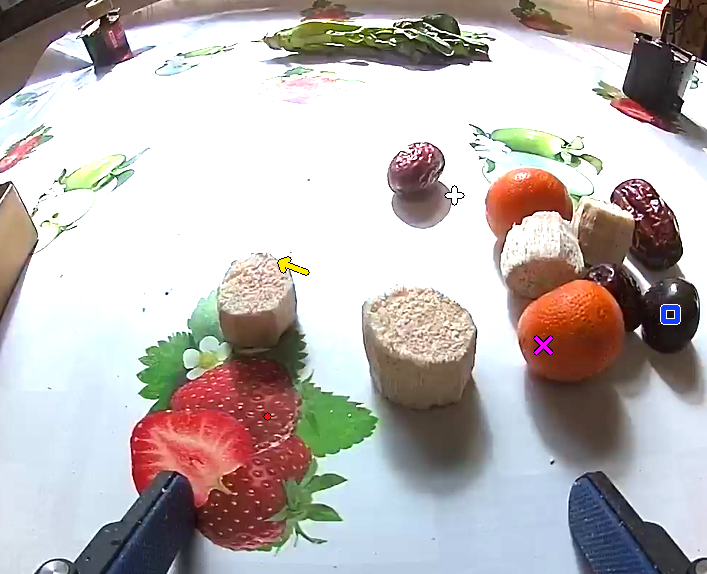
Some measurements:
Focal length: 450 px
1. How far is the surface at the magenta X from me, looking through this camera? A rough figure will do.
Its depth is about 0.11 m.
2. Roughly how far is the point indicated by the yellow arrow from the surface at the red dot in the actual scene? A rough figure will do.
Somewhere around 0.05 m.
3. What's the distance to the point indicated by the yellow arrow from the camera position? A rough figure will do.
About 0.14 m.
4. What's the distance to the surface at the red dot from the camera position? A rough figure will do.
About 0.12 m.
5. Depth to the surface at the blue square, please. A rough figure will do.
Its depth is about 0.12 m.
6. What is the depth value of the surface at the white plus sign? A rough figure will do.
0.19 m or so.
